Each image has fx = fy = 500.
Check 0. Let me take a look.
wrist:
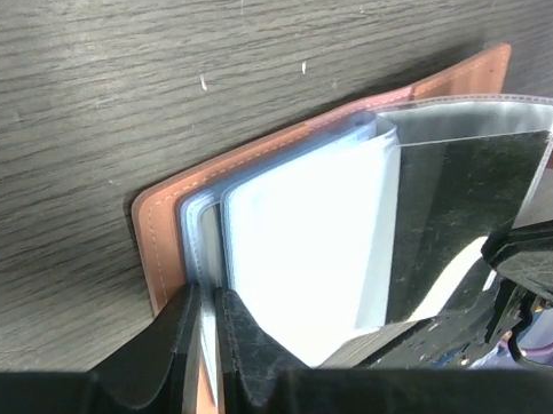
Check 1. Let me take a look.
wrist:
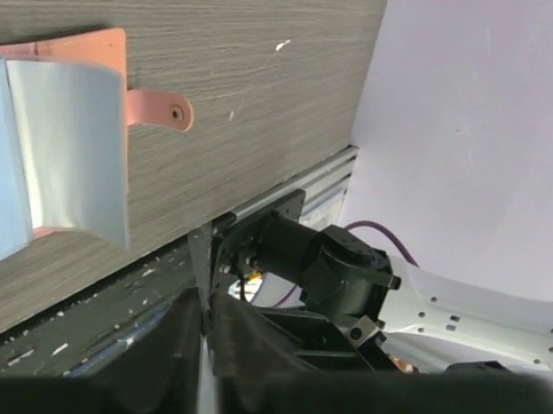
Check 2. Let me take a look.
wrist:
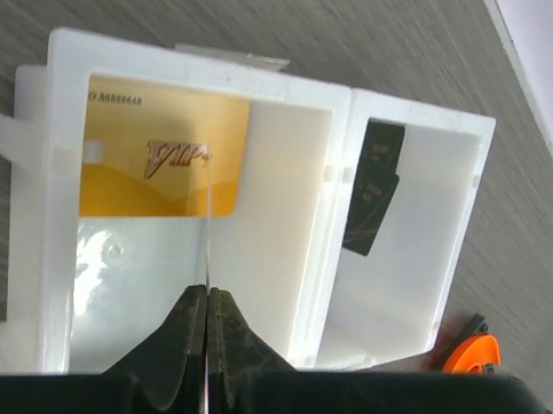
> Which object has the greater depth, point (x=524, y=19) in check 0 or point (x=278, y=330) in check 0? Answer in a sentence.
My answer is point (x=524, y=19) in check 0.
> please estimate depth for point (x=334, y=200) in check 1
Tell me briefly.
Roughly 78.6 centimeters from the viewpoint.
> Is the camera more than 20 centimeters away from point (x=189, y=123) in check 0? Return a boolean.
False
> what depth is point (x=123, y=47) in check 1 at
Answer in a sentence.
It's about 26.7 centimeters away.
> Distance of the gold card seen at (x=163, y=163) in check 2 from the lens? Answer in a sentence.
I'd say 20.8 centimeters.
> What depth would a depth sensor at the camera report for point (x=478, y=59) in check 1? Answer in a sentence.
The camera is 68.5 centimeters from point (x=478, y=59) in check 1.
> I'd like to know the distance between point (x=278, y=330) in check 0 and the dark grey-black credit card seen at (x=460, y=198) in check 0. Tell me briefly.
Somewhere around 7.7 centimeters.
